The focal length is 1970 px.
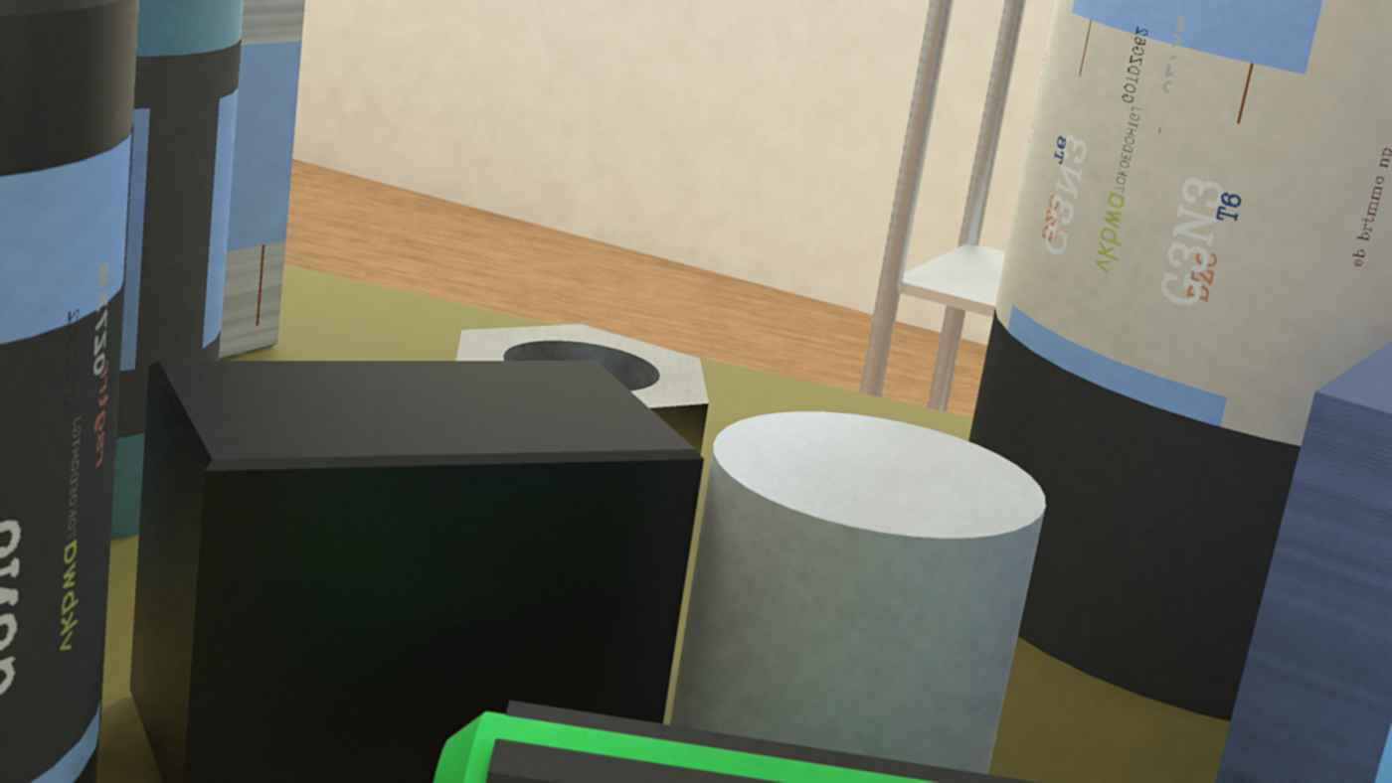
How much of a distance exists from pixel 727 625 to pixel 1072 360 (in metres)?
0.08

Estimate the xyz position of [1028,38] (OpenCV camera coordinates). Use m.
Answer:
(0.598, -0.635, 3.545)

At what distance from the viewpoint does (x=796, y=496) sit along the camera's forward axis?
0.21 meters

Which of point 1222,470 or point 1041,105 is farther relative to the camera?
point 1041,105

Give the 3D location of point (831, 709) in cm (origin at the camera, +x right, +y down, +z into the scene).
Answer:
(1.4, 3.3, 20.6)

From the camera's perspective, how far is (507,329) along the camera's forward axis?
1.045 feet

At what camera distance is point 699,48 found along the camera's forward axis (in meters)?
3.84

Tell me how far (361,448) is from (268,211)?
6.09 inches

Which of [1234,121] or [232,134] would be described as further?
[232,134]

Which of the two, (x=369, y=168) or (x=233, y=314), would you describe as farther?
(x=369, y=168)

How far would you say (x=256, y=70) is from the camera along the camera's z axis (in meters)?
0.33

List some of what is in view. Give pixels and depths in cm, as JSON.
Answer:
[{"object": "block", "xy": [397, 559], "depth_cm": 20.3}]

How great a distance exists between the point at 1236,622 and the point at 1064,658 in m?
0.03

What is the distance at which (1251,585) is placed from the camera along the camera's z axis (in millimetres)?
260

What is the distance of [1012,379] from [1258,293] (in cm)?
4.3

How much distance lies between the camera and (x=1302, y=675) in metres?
0.21

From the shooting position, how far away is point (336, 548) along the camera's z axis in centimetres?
20.0

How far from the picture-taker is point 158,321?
0.26 meters
